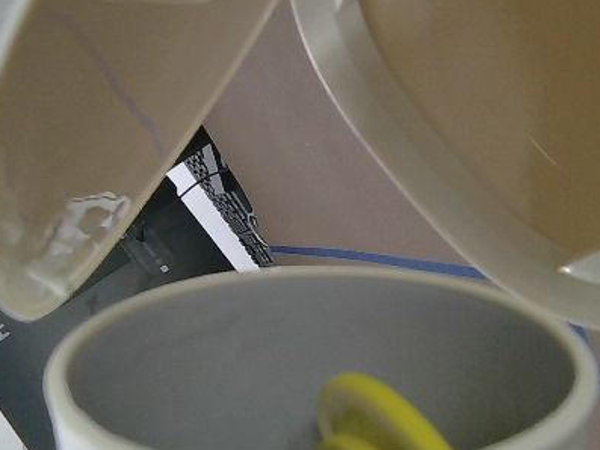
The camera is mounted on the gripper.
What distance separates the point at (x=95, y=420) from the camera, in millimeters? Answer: about 124 millimeters
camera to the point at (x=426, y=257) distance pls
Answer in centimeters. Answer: about 52.2 centimeters
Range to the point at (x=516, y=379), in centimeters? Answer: about 14.2 centimeters
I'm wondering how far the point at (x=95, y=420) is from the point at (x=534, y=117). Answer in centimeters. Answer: about 13.4 centimeters
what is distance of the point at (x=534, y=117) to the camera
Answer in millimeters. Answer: about 188 millimeters
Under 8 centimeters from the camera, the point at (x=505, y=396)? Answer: no
